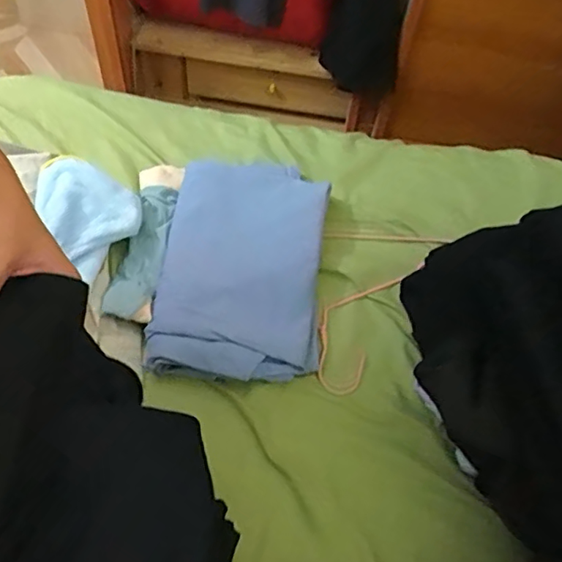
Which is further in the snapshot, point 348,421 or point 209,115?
point 209,115

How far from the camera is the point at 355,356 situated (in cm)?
57.9

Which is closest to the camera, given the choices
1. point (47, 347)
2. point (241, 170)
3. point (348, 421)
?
point (47, 347)

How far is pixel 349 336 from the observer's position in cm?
60.0

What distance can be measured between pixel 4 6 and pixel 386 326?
1.447m

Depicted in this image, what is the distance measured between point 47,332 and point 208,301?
227 mm

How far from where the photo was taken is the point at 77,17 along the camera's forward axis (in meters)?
1.412

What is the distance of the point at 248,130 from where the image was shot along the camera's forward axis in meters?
0.710

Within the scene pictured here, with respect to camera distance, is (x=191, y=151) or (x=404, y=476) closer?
(x=404, y=476)

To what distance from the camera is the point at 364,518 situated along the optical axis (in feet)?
1.638

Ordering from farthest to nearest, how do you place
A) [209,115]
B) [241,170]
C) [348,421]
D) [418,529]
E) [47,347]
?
[209,115] → [241,170] → [348,421] → [418,529] → [47,347]

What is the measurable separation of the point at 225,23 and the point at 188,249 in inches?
23.81

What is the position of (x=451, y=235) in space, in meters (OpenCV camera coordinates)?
(0.192, -0.050, 0.623)

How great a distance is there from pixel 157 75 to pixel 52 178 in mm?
675

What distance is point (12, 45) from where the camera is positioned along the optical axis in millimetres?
1504

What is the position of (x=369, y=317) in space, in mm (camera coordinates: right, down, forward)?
(97, 41, 611)

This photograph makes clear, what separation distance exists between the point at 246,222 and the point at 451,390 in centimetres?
29.1

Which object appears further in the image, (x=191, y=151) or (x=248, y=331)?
(x=191, y=151)

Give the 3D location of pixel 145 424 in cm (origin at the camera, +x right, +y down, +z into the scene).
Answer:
(-9.3, 9.9, 38.2)

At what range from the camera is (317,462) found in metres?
0.523

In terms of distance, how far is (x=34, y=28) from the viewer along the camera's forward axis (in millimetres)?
1479

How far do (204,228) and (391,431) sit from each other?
30.0 cm

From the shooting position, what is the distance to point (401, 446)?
0.534 m
